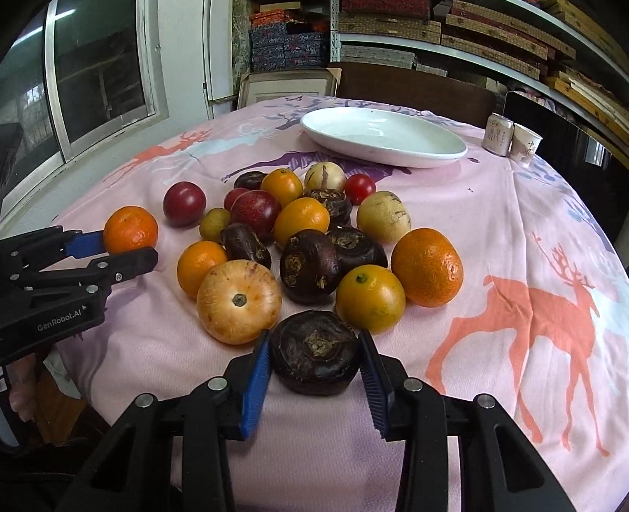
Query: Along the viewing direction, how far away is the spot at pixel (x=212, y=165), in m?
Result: 0.308 m
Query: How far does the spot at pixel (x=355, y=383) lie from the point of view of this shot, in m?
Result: 0.106 m
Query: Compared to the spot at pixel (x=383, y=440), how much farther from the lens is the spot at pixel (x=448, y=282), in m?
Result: 0.039 m
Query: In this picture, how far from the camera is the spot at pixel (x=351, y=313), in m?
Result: 0.120 m
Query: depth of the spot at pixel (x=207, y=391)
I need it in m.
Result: 0.067 m
